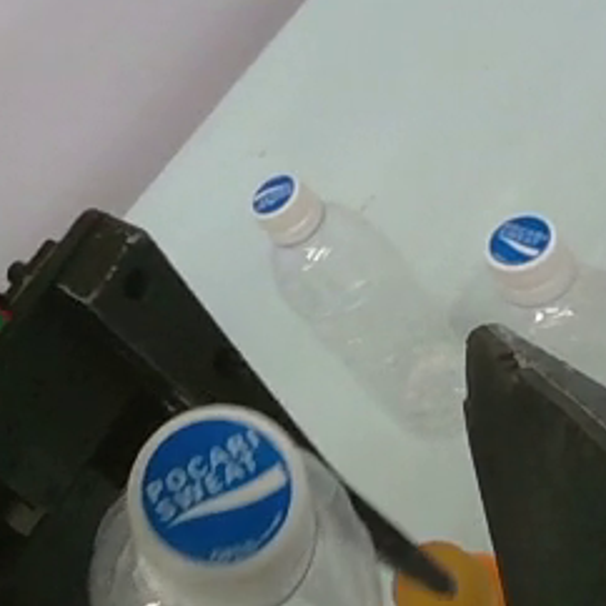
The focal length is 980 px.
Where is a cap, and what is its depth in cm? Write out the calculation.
Location: (221, 504)
Edge pixels: (131, 534), (309, 492)
Span in pixels = √((309 - 131)² + (534 - 492)²) = 183 px
True span ≈ 3.0 cm
Depth = focal length × true span / span in pixels = 980 × 3.0 / 183 = 16.1 cm
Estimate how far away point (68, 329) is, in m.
0.22
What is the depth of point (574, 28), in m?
0.74
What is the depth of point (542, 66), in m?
0.73
